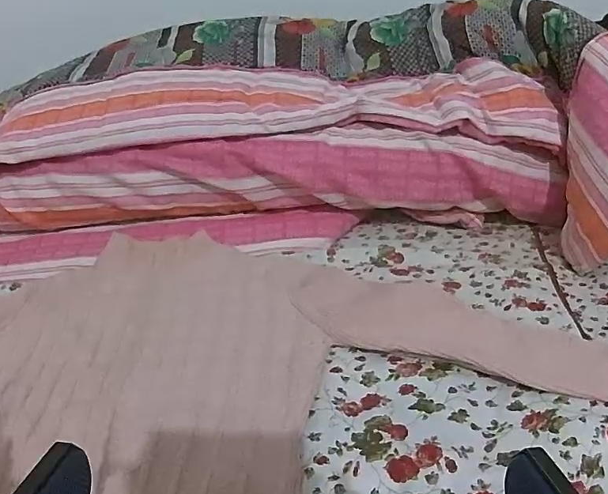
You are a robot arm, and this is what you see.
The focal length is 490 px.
Depth to the point at (107, 305), please. [millimeters] Return JSON.
=> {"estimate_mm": 520}
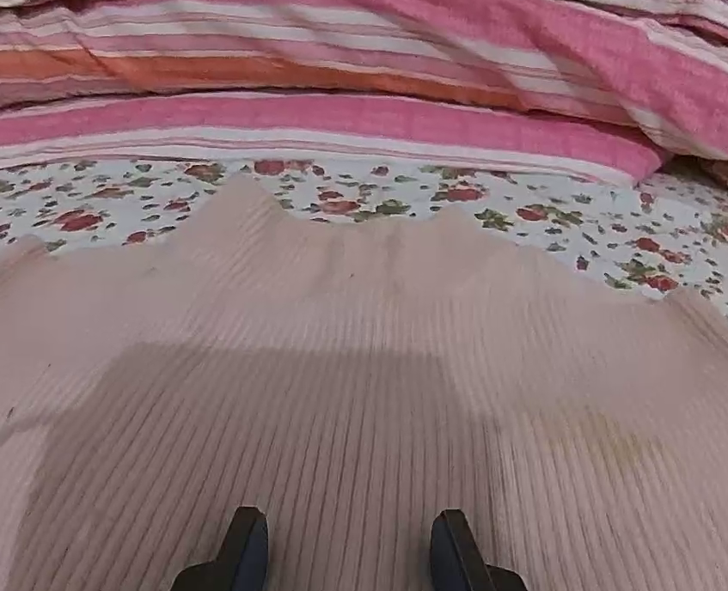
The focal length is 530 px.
Depth to the point at (58, 333), please. [millimeters] Return JSON.
=> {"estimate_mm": 173}
